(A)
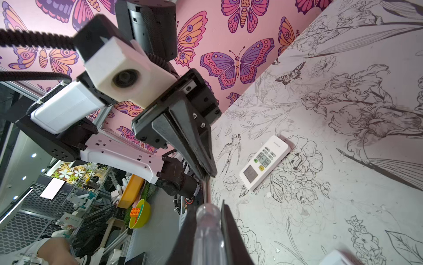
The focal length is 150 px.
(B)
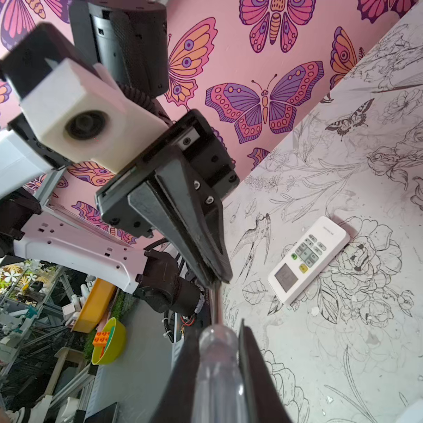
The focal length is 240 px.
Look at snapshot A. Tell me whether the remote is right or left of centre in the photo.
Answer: right
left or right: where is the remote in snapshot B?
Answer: right
